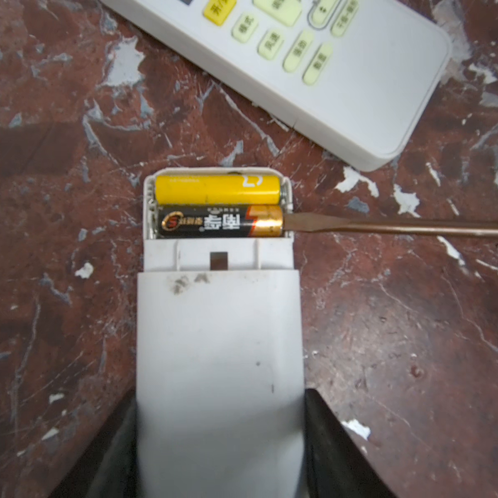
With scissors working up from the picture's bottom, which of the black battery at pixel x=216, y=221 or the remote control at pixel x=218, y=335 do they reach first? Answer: the remote control
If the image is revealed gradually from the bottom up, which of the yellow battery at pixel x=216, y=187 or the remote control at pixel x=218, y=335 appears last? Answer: the yellow battery
